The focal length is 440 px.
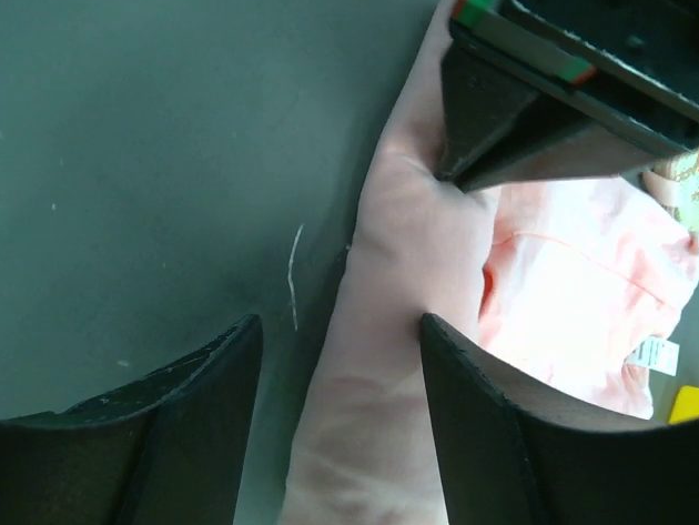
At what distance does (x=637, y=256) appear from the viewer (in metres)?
0.284

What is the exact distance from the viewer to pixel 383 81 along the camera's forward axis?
189mm

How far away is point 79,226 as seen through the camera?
0.128m

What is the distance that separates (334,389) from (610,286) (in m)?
0.215

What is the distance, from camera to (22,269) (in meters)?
0.121

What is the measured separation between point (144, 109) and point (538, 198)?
0.597 ft

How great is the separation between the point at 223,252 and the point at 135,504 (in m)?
0.100

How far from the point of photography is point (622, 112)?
0.293ft

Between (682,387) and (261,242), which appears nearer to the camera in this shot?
(261,242)

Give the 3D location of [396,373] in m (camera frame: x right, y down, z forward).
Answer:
(0.016, 0.039, 0.152)

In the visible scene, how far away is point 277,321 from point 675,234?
293mm

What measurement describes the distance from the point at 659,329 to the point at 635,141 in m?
0.264

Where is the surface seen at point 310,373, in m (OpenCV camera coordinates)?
(-0.016, 0.045, 0.176)

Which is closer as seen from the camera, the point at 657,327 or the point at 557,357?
the point at 557,357

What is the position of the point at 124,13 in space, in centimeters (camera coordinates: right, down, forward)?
(-6.8, -7.6, 13.1)

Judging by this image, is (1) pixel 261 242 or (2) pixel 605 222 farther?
(2) pixel 605 222

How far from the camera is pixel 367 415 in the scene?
0.149 metres

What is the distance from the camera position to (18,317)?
0.121 meters

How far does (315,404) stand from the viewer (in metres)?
0.157

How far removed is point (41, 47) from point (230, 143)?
2.26 inches

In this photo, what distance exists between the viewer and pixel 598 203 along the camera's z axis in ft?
0.861

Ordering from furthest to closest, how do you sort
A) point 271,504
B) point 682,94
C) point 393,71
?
point 393,71
point 271,504
point 682,94

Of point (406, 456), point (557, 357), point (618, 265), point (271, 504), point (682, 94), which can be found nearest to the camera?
point (682, 94)
